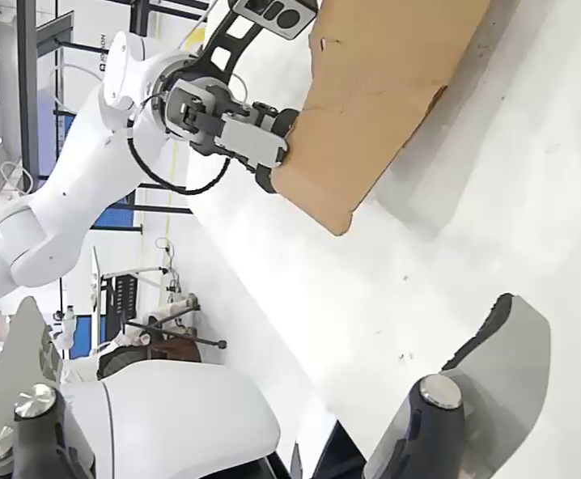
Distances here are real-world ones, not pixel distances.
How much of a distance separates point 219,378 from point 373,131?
1.212 ft

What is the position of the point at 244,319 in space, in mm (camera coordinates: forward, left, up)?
(2307, 324, -497)

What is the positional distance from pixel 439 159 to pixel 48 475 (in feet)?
0.862

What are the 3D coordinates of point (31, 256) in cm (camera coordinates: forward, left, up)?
(46.7, 34.3, -2.4)

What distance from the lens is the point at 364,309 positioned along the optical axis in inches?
12.71

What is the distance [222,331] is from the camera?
2.666 metres

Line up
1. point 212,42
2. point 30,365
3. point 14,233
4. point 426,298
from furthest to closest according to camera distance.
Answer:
1. point 14,233
2. point 212,42
3. point 426,298
4. point 30,365

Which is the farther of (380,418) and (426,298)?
(380,418)

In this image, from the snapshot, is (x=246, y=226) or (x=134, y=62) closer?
(x=134, y=62)

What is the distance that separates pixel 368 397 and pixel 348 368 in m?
0.033

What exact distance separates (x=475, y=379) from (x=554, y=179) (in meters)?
0.158

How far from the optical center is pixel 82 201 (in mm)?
444

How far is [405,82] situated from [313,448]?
0.927 meters

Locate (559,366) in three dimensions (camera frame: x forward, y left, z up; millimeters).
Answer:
(191, -127, -61)

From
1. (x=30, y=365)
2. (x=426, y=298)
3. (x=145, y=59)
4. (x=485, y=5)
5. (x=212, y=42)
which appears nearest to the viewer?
(x=30, y=365)

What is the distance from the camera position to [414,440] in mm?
72

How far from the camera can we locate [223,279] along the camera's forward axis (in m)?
2.655

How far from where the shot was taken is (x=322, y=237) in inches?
15.19

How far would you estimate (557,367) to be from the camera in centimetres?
19.1

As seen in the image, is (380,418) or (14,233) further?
(14,233)

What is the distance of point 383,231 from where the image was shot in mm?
310

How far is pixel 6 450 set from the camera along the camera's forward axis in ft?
0.228

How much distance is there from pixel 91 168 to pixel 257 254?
0.228 m
